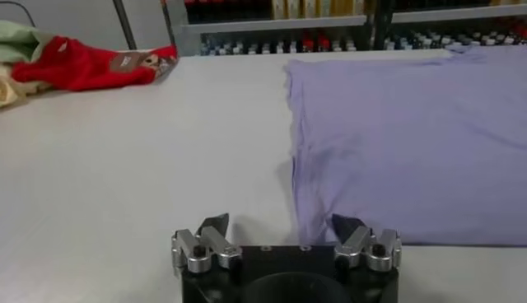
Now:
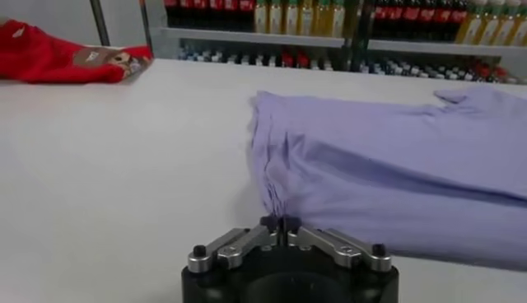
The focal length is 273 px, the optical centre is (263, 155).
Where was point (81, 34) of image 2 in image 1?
[109, 40]
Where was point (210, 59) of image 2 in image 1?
[231, 51]
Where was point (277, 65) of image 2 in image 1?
[298, 50]
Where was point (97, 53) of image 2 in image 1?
[130, 58]
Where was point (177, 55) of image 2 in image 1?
[200, 50]
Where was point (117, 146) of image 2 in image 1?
[157, 140]
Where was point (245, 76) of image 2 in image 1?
[269, 65]
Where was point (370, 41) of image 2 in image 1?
[395, 14]
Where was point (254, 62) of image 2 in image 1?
[275, 50]
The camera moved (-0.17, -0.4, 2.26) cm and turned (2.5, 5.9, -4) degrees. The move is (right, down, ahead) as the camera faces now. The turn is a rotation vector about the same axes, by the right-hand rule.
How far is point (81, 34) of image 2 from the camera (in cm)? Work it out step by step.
Same point in image 1: (109, 40)
Lens distortion: small
Without the rotation = (109, 40) rotated by (-2.5, -5.9, 4) degrees = (82, 35)
Disparity in x = 82 - 81 = 1 px, too small to triangulate
Depth by eye ~ 193.4 cm
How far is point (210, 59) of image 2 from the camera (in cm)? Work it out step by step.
Same point in image 1: (231, 51)
Lens distortion: small
Without the rotation = (231, 51) rotated by (-2.5, -5.9, 4) degrees = (210, 60)
Disparity in y = 60 - 59 = 1 px, too small to triangulate
Depth by eye ~ 140.9 cm
